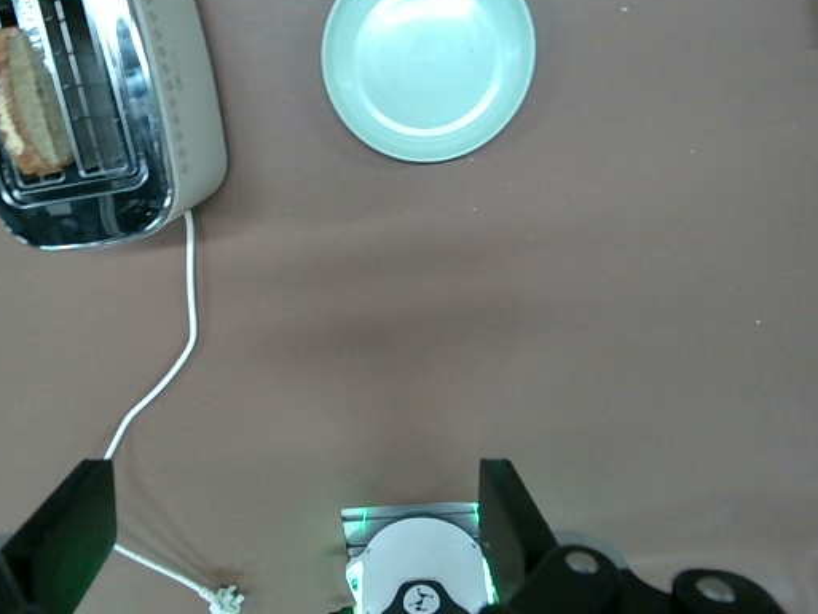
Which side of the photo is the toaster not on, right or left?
right
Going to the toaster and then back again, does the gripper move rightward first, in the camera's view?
no
